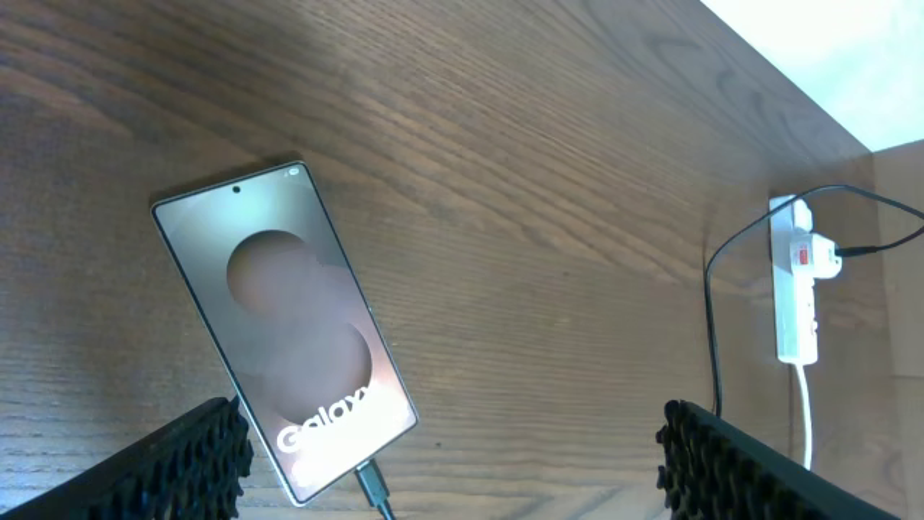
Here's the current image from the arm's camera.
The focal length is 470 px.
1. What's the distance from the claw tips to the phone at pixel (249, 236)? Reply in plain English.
That's about 0.182 m.
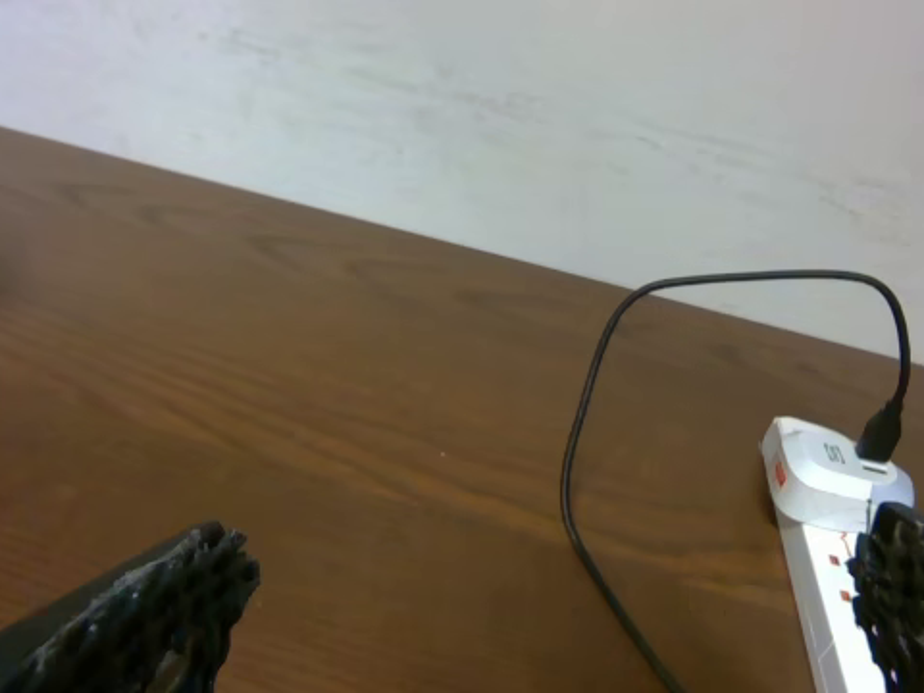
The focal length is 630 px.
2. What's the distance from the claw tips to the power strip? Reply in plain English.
That's about 0.282 m.
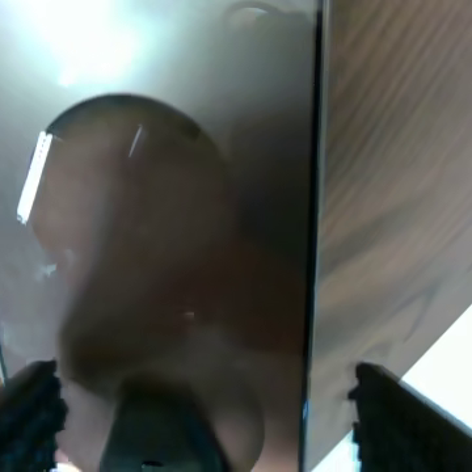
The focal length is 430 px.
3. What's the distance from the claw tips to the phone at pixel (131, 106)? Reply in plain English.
That's about 0.148 m.
